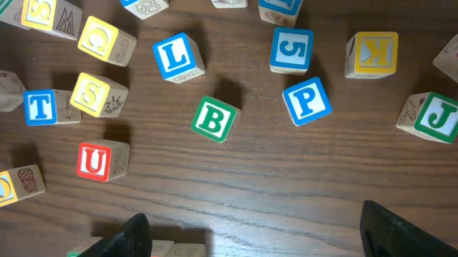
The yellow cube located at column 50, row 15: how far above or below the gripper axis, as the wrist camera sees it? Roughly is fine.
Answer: up: 7 centimetres
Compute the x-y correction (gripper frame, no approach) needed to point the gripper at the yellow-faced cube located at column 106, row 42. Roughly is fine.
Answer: left: 12 centimetres; up: 5 centimetres
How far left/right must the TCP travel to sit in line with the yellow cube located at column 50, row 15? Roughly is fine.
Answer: left: 17 centimetres
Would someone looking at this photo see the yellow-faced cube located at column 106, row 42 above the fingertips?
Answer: yes
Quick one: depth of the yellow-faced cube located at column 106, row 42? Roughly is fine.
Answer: 22 centimetres
